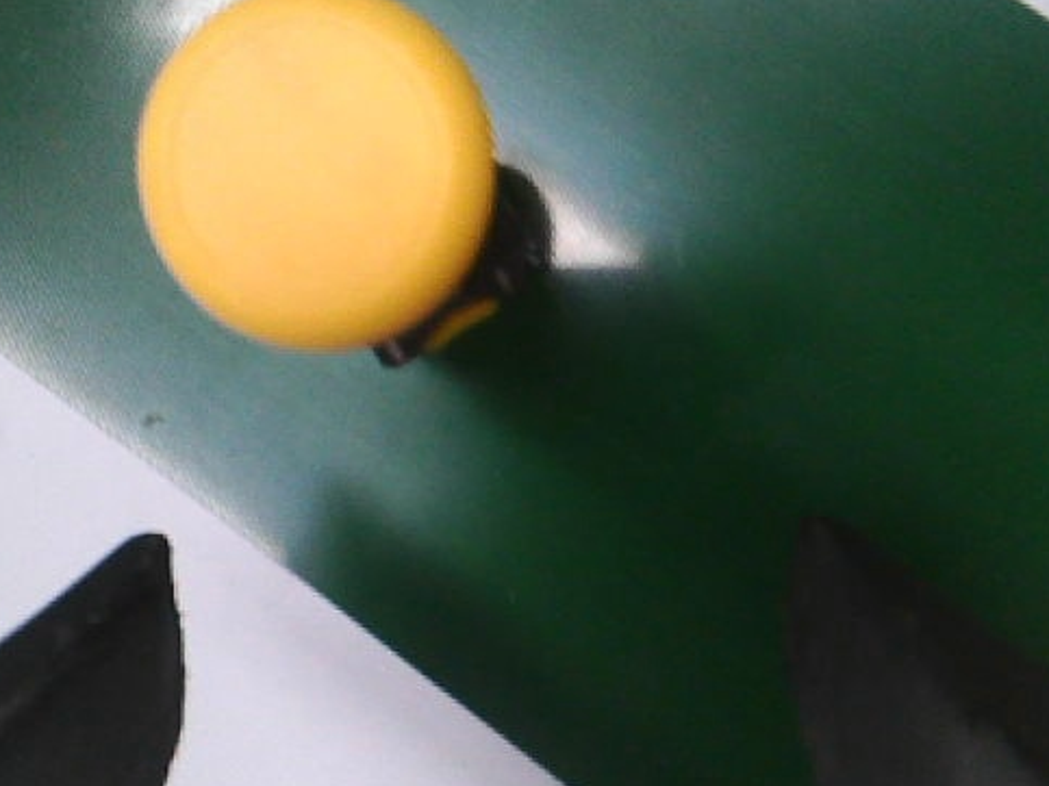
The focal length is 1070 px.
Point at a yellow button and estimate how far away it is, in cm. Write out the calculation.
Pixel: (320, 170)
Edge pixels: (140, 166), (491, 166)
Span in pixels = 491 - 140 = 351 px
Actual span ≈ 3.1 cm
Depth = focal length × actual span / span in pixels = 1070 × 3.1 / 351 = 9.5 cm
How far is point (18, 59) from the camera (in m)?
0.19
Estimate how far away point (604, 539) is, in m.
0.18
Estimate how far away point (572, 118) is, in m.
0.18
